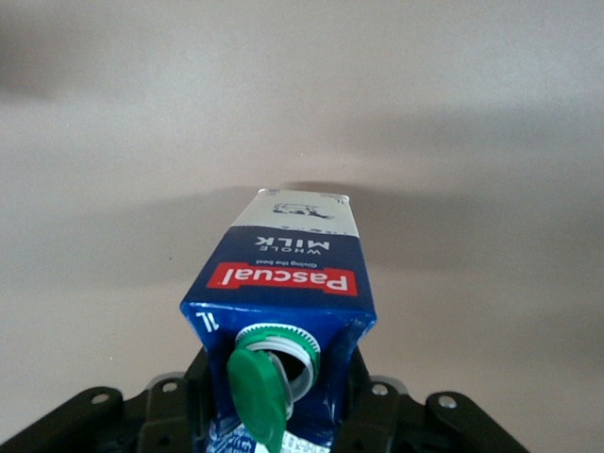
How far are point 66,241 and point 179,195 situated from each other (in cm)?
13.3

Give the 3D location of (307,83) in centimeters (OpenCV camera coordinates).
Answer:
(0.2, -13.3, 32.9)

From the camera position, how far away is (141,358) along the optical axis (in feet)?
1.38

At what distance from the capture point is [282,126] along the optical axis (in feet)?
1.12

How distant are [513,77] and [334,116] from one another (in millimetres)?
164

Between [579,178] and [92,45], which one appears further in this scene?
[579,178]

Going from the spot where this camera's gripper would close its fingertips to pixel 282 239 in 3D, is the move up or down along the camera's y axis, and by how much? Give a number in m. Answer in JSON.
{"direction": "up", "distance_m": 0.058}

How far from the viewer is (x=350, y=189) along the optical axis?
0.36 m

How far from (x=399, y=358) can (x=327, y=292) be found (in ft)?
1.08

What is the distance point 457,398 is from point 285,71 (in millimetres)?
297

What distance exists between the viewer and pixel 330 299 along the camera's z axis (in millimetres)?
122

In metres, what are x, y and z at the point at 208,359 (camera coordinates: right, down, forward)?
(-0.033, 0.044, 0.126)

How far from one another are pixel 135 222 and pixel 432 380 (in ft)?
1.22

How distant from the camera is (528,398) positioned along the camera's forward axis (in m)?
0.43

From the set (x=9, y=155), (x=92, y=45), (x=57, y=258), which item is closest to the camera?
(x=92, y=45)

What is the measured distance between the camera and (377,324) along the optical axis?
401mm

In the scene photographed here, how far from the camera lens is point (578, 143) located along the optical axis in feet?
1.12

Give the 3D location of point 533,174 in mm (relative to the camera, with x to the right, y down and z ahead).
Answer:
(221, -55, 351)

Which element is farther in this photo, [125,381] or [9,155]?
[125,381]

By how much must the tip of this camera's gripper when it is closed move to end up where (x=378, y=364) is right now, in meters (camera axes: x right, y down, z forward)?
(0.095, 0.091, 0.253)

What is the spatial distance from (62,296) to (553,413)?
22.98 inches

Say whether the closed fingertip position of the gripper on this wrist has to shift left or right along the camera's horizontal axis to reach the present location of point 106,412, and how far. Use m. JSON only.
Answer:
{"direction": "left", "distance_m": 0.045}

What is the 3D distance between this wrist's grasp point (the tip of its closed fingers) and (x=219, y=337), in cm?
5.4

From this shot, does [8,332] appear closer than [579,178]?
No

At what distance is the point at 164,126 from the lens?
1.121 ft

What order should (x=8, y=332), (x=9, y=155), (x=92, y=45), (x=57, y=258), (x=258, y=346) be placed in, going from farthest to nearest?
(x=8, y=332) → (x=57, y=258) → (x=9, y=155) → (x=92, y=45) → (x=258, y=346)

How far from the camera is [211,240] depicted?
14.76 inches
